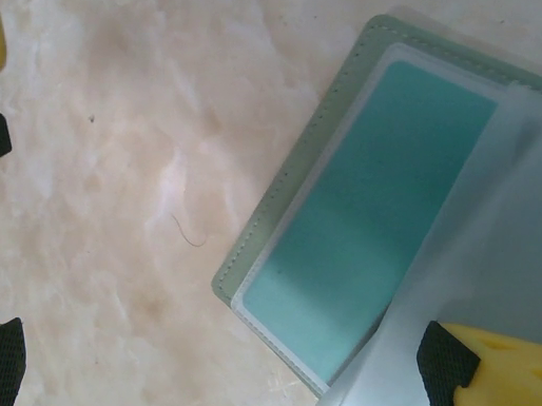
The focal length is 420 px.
- Give your best guess for how wide the teal credit card seen at (316, 292) is. I need it in centimetres. Just the number.
= 3.7
- Estimate the actual length of the teal credit card seen at (316, 292). I need it in centimetres. Just the number.
= 9.4
- How far is the teal credit card seen at (316, 292) from me, looking through this camera, in centimetres? Just the number.
= 12.1
